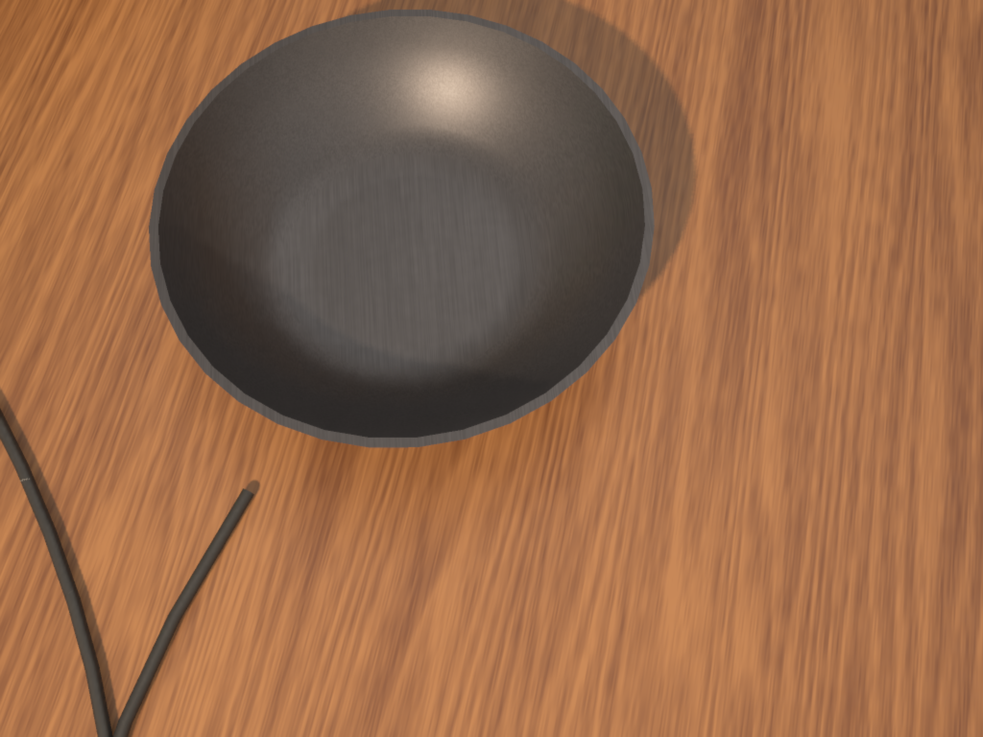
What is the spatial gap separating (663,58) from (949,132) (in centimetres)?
11.1

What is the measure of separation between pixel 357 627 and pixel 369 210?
14.6 cm

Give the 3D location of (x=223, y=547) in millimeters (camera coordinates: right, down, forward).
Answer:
(-85, 57, 318)

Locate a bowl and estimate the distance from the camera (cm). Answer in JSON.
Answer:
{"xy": [401, 228], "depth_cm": 35.9}

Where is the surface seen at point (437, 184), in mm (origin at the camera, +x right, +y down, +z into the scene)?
(-20, -67, 366)

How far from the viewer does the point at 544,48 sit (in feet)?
1.135

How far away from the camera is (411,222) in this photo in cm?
36.0

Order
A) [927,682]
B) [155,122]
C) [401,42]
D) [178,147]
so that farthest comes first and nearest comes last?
[155,122]
[401,42]
[178,147]
[927,682]

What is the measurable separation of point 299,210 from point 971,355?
0.240 m

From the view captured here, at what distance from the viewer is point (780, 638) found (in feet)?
1.012

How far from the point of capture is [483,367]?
334 millimetres

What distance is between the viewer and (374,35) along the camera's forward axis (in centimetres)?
35.5

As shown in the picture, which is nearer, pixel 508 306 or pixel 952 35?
pixel 508 306

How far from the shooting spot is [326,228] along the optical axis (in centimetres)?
35.9

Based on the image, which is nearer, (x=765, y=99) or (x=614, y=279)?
(x=614, y=279)

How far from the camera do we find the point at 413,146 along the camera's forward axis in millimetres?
370

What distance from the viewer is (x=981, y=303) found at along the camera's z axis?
35.1 cm

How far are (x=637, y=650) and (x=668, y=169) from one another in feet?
0.572
